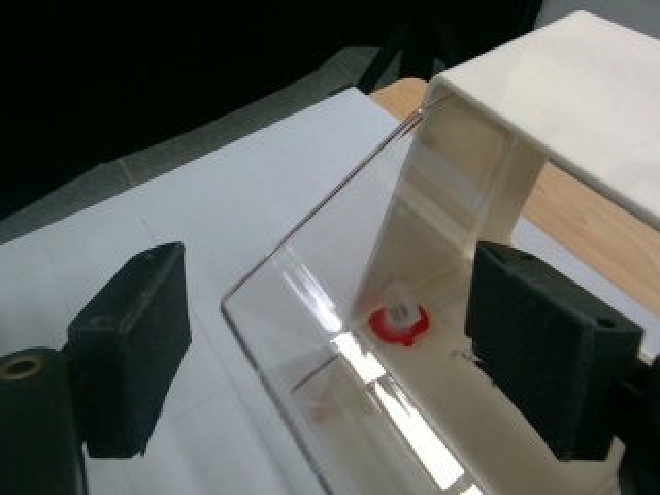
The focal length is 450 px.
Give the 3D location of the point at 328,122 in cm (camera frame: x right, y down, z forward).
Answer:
(-0.2, -14.4, 52.0)

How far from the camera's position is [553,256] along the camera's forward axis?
0.412m

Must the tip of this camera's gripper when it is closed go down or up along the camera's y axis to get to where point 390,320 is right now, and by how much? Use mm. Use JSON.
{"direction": "down", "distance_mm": 28}

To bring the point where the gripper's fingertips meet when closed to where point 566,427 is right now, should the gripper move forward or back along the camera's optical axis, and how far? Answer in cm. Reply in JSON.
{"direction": "back", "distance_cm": 3.4}

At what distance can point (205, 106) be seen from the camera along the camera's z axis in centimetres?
130.1

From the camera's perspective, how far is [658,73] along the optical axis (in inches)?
5.37

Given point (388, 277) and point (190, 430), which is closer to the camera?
point (388, 277)

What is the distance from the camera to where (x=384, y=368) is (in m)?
0.210

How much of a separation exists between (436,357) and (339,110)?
0.388 metres

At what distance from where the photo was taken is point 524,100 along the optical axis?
131 millimetres

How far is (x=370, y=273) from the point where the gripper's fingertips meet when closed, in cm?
8.7

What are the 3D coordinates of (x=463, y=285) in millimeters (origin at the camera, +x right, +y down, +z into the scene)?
(67, 19, 235)

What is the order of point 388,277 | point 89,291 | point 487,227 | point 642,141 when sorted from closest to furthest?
point 642,141, point 388,277, point 487,227, point 89,291

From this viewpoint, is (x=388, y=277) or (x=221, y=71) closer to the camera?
(x=388, y=277)

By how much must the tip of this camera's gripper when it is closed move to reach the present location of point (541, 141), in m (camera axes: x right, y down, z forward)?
(0.056, -0.034, 0.008)

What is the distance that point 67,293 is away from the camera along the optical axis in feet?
1.241

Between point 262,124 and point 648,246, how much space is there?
1208 mm

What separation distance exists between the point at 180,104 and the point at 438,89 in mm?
1237

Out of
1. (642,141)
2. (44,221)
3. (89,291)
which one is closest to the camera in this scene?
(642,141)

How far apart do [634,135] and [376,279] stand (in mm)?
110

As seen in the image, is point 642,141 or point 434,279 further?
point 434,279

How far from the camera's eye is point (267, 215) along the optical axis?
43.4 centimetres

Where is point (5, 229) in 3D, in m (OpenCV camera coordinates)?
(-0.935, -0.051, 1.203)

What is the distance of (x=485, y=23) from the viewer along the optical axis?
1.477 meters

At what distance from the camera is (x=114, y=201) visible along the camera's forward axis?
1.462 feet

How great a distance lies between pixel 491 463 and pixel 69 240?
404 millimetres

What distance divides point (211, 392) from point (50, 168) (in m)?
1.067
